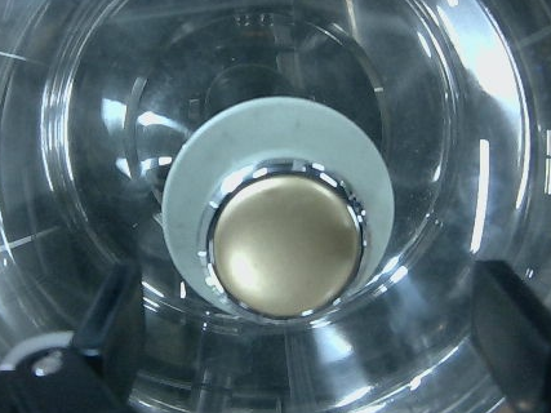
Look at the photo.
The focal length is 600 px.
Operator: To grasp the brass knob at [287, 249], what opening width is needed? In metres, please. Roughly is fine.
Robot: Approximately 0.04 metres
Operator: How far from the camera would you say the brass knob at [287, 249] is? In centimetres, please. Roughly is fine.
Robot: Approximately 15 centimetres
